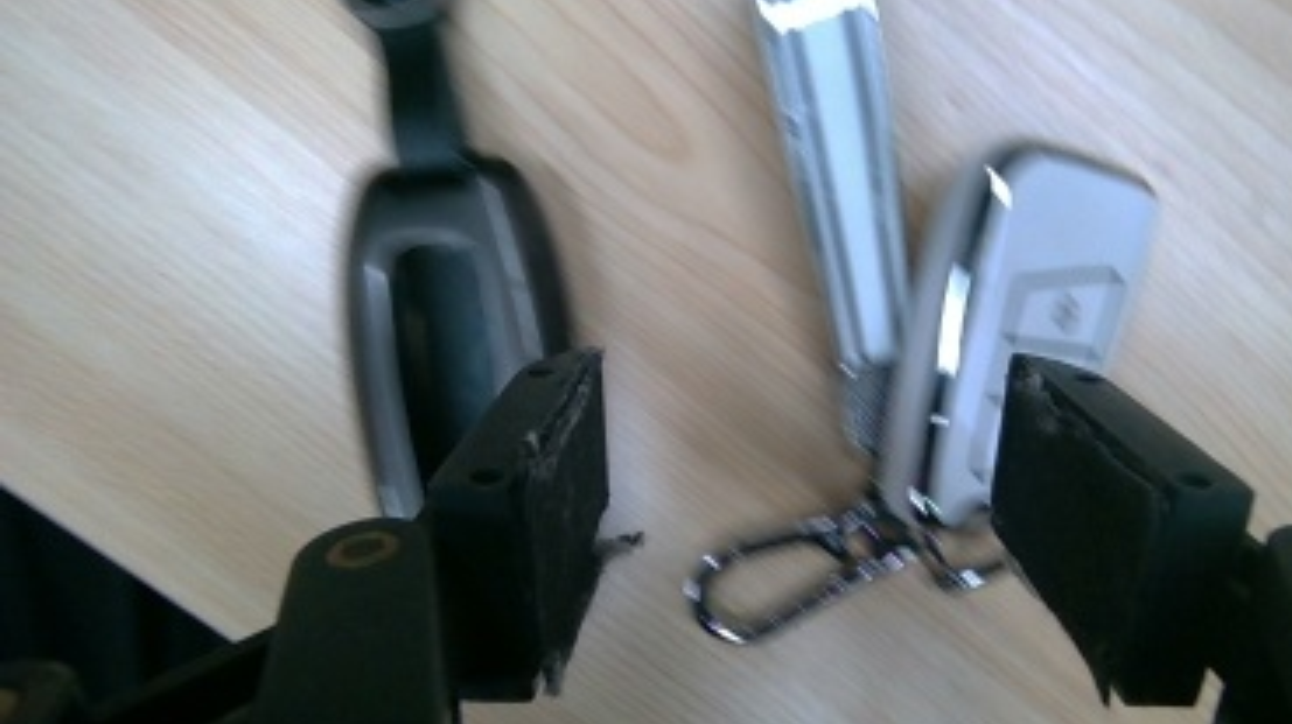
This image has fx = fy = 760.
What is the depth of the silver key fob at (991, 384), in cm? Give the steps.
True span ≈ 6.3 cm
Edge pixels: (945, 524), (1068, 155)
Apparent span = sqrt((1068 - 945)^2 + (524 - 155)^2) = 389 px
Distance = focal length * true span / apparent span = 760 * 6.3 / 389 = 12.3 cm
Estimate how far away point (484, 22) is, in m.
0.14
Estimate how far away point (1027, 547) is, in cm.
9.3
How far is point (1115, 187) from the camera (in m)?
0.12
